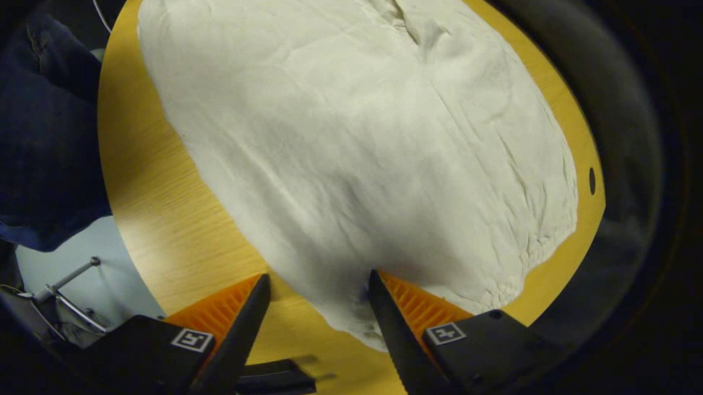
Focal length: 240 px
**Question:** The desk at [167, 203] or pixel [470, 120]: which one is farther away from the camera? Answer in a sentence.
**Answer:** That's pixel [470, 120].

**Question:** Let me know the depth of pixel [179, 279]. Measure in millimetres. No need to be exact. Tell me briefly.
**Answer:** 141 millimetres or so.

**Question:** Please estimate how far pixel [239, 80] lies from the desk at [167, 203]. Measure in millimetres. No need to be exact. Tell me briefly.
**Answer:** Close to 123 millimetres.

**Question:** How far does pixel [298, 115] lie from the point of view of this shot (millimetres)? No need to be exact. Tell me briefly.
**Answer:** Around 146 millimetres.

